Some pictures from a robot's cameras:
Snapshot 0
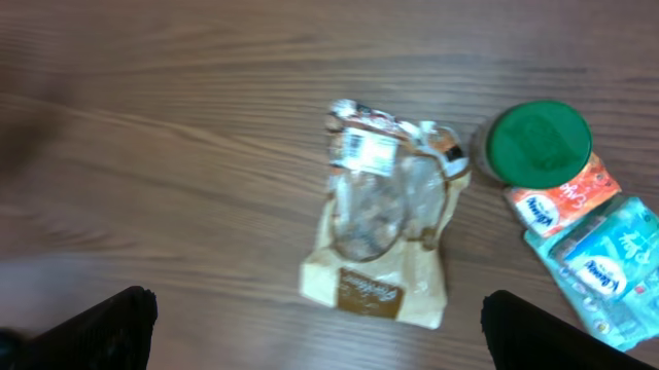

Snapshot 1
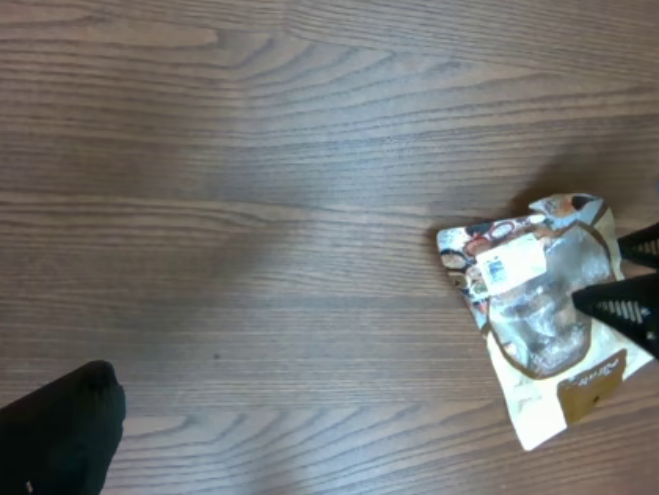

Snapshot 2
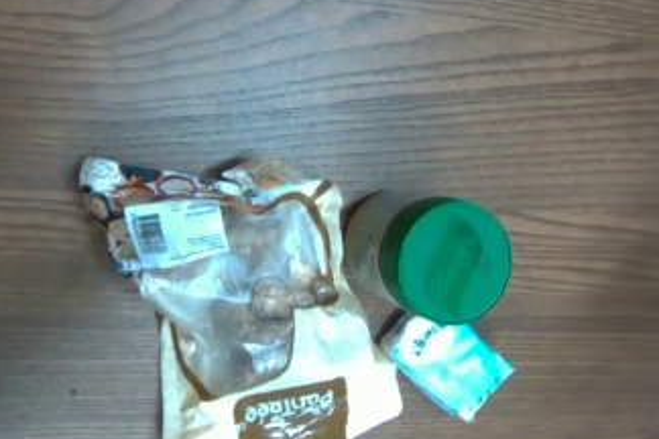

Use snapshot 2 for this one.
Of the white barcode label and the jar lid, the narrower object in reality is the white barcode label.
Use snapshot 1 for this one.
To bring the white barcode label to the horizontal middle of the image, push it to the left.
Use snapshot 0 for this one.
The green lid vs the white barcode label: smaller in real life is the white barcode label.
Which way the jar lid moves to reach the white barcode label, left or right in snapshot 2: left.
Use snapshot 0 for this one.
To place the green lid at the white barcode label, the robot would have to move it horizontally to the left in the image.
